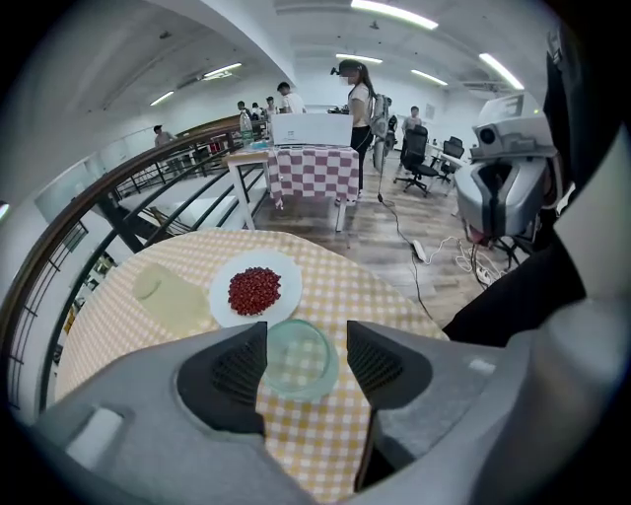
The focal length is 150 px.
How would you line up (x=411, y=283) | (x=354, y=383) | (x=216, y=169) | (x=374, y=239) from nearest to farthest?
(x=354, y=383) < (x=411, y=283) < (x=374, y=239) < (x=216, y=169)

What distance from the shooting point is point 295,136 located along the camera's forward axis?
103.3 centimetres

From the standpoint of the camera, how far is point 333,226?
5.216ft

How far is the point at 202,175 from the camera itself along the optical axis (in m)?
2.821

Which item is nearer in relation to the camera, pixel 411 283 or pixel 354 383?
pixel 354 383

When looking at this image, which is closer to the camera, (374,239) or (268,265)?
(268,265)

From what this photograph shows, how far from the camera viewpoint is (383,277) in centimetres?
114.4

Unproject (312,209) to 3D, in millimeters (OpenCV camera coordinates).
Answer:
(12, -493, 1812)

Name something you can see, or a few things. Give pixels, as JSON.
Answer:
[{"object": "pale green see-through cup", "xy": [296, 361]}]

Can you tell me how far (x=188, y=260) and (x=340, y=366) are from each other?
1.124 feet

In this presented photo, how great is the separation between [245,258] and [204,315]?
121 millimetres

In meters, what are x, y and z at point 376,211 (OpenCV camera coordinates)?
(0.840, -0.487, 1.803)

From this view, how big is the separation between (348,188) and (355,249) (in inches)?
21.72

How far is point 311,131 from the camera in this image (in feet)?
3.309

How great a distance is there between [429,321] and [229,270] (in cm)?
35.2

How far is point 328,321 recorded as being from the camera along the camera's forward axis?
200 mm

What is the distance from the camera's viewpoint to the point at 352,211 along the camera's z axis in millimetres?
1788

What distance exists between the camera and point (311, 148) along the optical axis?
0.979m
